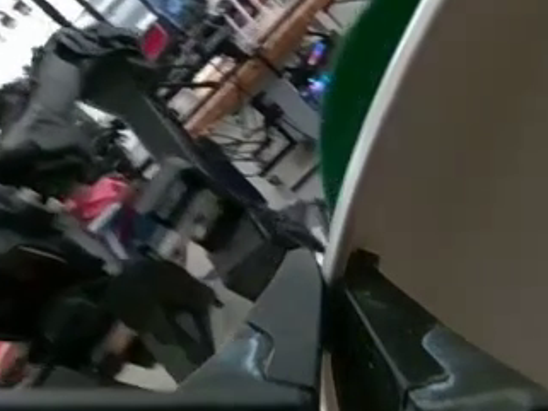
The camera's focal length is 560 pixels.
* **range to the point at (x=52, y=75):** 451 mm
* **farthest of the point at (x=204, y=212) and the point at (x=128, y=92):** the point at (x=128, y=92)
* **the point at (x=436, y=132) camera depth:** 107 mm
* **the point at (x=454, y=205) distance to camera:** 121 mm
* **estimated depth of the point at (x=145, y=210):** 268 mm
